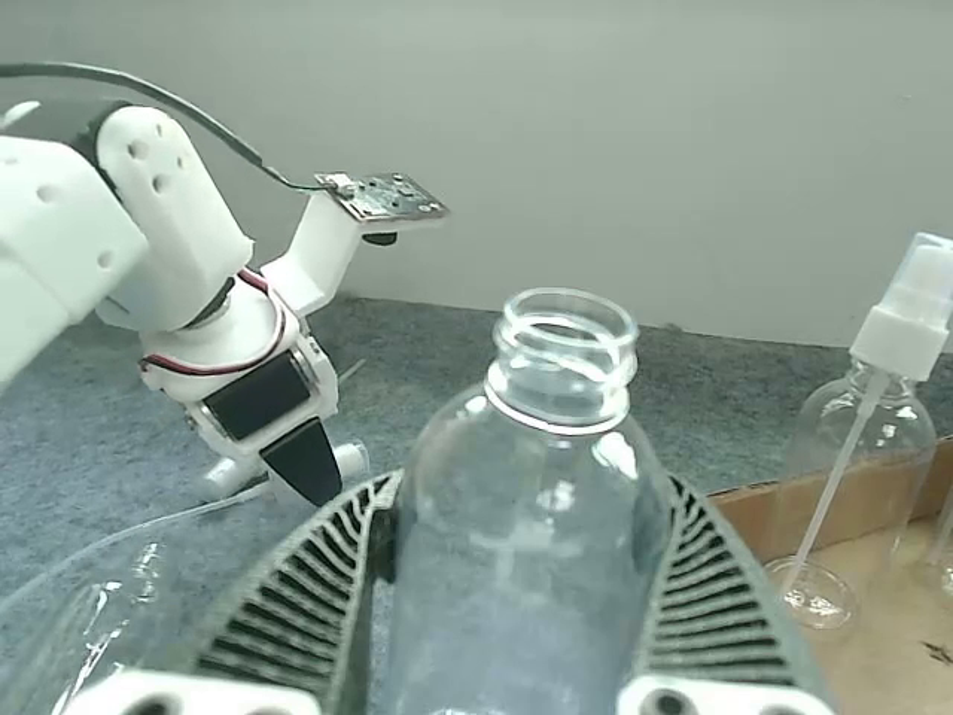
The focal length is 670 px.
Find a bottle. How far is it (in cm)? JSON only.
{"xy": [533, 513], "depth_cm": 8.8}
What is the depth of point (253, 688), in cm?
6.8
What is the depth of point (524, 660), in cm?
10.2
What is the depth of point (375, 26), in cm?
42.5
